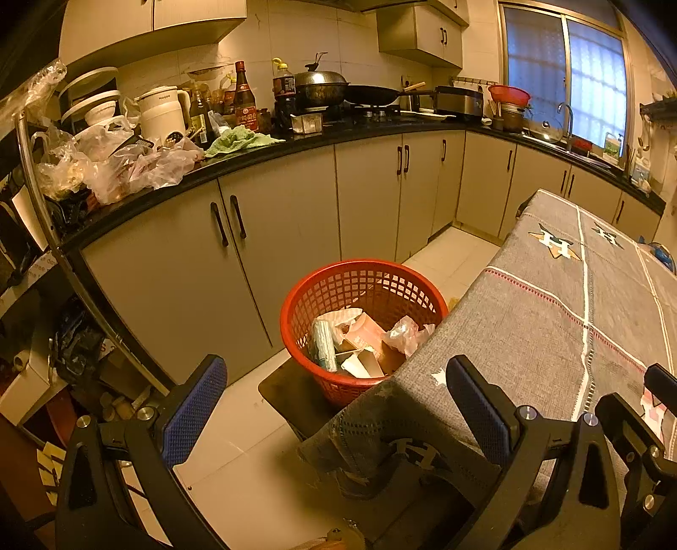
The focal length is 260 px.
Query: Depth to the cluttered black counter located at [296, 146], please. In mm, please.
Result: 645 millimeters.
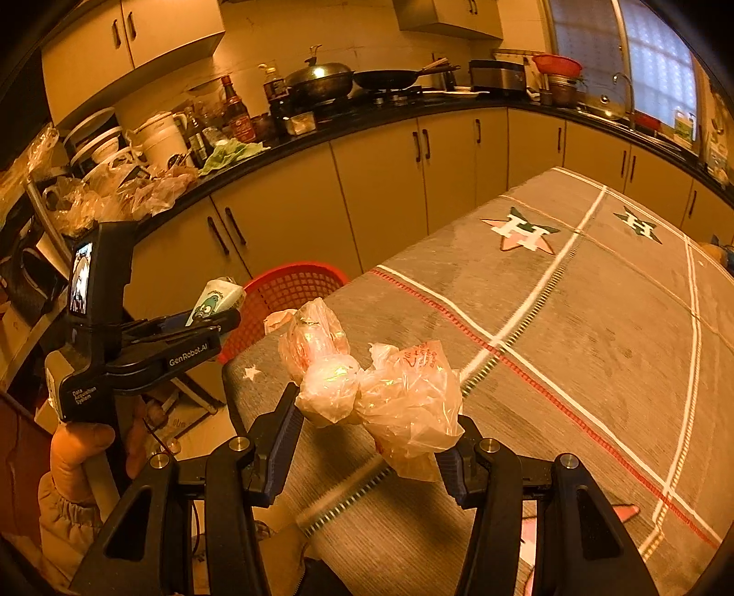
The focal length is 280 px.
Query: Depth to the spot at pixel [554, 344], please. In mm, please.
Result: 190 millimeters.
